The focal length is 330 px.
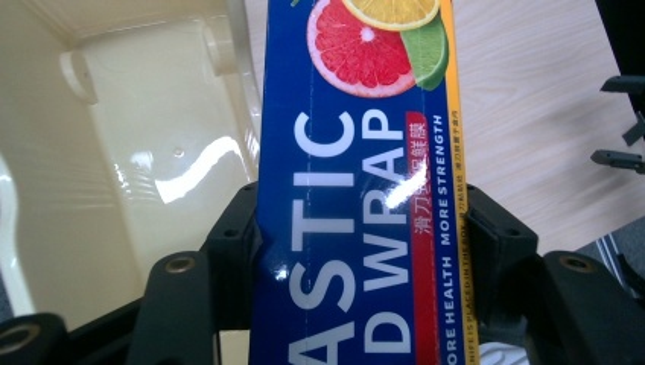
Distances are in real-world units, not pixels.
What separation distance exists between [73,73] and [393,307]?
14.63 inches

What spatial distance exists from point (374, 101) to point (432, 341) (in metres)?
0.062

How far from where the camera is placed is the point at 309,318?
7.7cm

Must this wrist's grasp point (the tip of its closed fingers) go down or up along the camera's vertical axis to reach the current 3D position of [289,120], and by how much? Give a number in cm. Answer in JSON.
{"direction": "up", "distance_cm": 2.4}

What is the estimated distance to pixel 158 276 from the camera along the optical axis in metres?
0.065

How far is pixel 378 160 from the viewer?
86 millimetres

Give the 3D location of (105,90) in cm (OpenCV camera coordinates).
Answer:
(-22.6, -9.6, 34.0)

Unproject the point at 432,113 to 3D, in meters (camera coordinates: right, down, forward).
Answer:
(0.030, -0.019, 0.090)

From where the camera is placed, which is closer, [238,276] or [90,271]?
[238,276]

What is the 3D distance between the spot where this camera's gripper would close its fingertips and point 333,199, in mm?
31

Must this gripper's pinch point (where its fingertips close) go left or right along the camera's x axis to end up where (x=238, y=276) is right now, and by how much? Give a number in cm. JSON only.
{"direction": "left", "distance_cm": 2.8}

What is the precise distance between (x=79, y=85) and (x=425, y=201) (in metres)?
0.366

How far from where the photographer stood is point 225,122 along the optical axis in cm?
36.4

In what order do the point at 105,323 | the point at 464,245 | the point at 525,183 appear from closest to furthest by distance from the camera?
the point at 105,323 → the point at 464,245 → the point at 525,183

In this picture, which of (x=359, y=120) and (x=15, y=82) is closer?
(x=359, y=120)

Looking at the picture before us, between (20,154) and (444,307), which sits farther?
(20,154)

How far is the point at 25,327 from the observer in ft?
0.178

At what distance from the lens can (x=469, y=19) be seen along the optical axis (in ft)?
1.460

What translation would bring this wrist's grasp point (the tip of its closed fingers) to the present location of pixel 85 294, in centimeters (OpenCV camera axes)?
(-17.8, 7.2, 12.0)

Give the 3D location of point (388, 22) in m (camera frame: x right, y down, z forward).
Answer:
(0.019, -0.046, 0.095)

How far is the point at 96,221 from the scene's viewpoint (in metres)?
0.283

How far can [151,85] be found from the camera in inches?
13.79

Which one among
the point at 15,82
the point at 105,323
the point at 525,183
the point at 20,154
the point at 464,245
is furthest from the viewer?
the point at 525,183

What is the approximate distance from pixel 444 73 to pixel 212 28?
349mm

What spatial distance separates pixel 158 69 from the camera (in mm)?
353

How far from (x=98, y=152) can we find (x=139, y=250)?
4.13 inches

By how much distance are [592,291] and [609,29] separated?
65.0 cm
